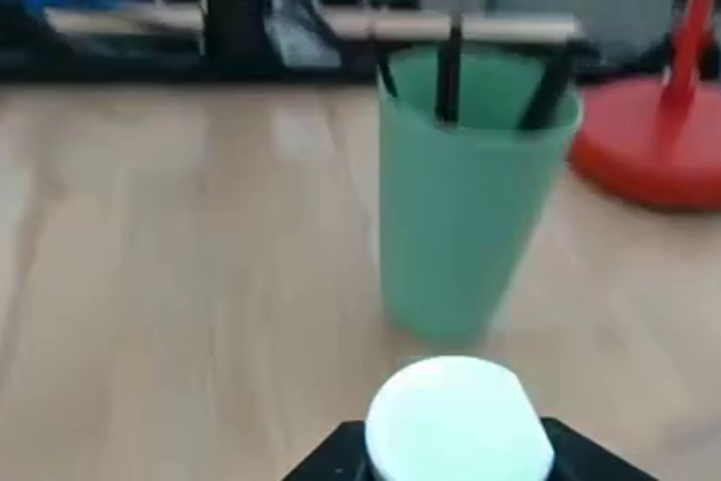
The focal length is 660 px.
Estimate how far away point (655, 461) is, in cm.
29.3
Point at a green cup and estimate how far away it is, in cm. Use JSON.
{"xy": [467, 176], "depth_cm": 25.4}
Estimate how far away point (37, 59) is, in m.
0.484
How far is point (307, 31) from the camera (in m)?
0.538
